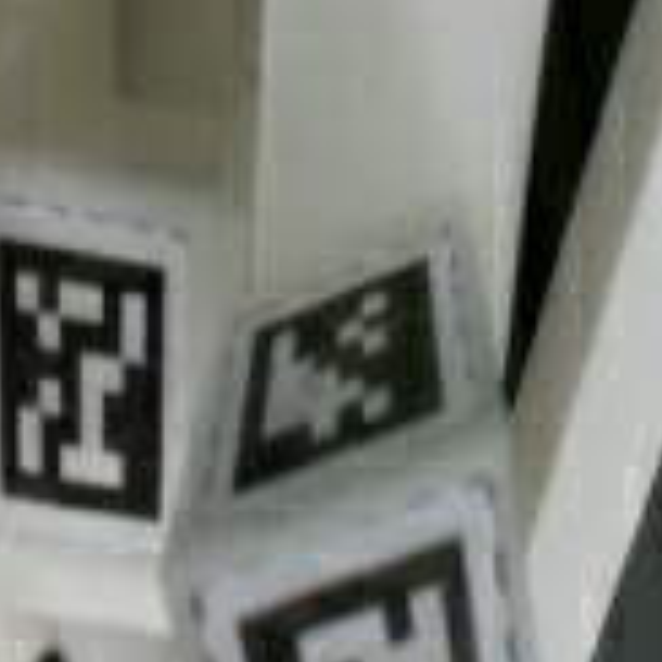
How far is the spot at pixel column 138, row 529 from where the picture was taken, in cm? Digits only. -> 10.9
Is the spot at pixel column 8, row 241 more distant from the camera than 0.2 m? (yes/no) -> no
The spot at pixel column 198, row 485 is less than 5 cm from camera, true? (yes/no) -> no
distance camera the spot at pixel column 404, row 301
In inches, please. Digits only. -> 3.5
